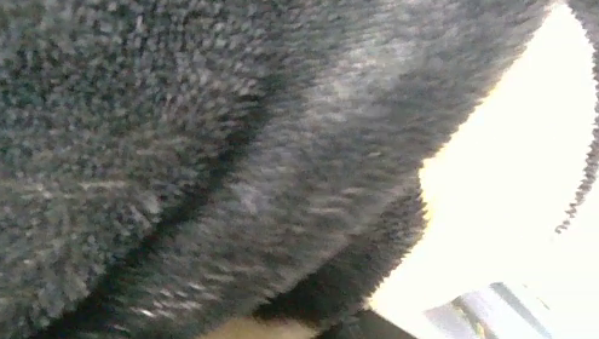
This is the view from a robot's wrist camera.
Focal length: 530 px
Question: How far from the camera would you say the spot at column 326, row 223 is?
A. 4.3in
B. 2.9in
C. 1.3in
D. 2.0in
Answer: B

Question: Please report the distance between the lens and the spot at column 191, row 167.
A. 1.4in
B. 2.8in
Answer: B

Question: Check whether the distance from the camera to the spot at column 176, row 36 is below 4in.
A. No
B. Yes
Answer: B

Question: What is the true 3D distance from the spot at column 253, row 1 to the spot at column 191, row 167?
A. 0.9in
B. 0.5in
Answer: A

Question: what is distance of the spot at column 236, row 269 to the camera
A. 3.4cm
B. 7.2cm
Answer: B

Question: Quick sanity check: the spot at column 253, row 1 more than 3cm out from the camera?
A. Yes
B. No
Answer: A

